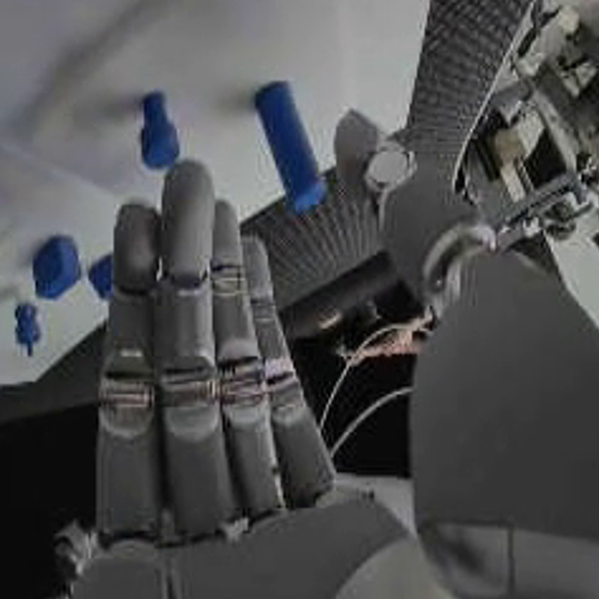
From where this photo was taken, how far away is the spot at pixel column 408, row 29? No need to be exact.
14 centimetres.
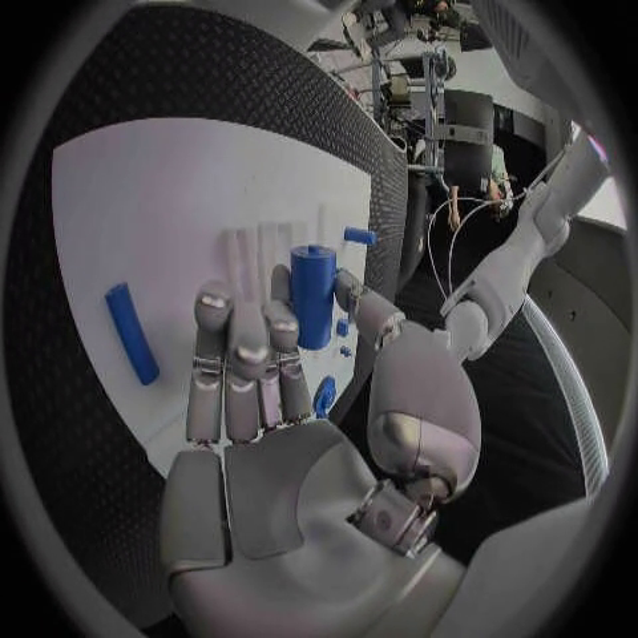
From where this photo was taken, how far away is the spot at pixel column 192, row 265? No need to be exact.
10 centimetres.
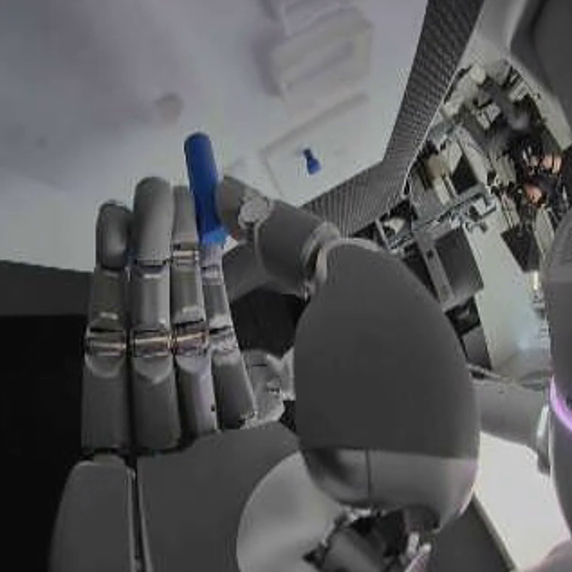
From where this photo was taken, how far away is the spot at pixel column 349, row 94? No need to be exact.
18 centimetres.
